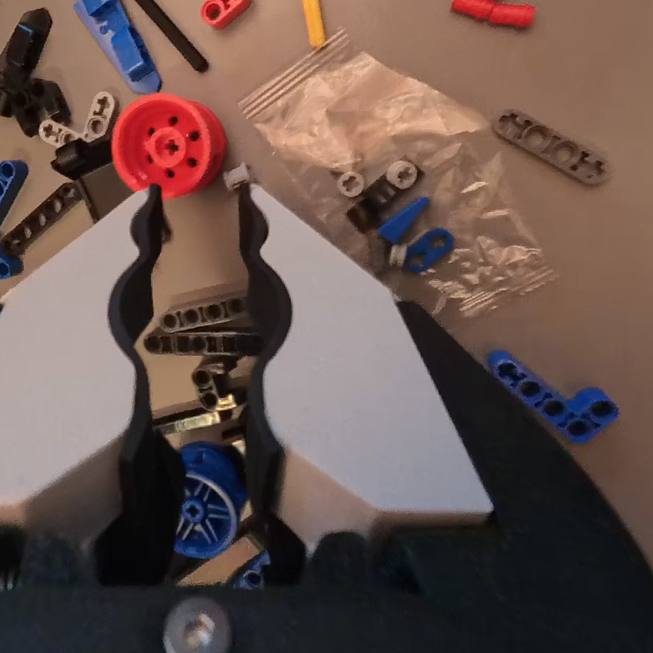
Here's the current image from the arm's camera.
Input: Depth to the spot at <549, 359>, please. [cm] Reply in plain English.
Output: Its depth is about 18.0 centimetres.
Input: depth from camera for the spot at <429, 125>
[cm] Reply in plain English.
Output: Close to 15.4 centimetres.
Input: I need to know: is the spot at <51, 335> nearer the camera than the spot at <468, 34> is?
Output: Yep
